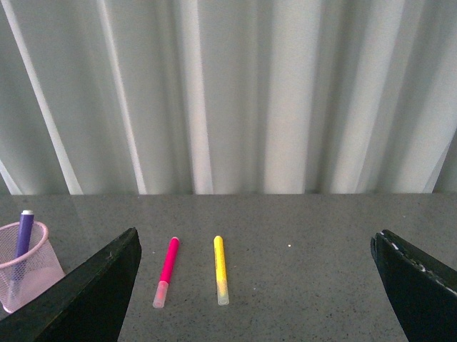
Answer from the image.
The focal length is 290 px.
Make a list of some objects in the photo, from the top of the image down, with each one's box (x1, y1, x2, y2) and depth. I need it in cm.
1. white curtain: [0, 0, 457, 195]; 59.5 cm
2. purple marker: [15, 210, 34, 258]; 39.3 cm
3. pink mesh cup: [0, 222, 65, 314]; 36.1 cm
4. yellow marker: [214, 236, 229, 306]; 43.1 cm
5. pink marker: [153, 237, 179, 308]; 42.1 cm

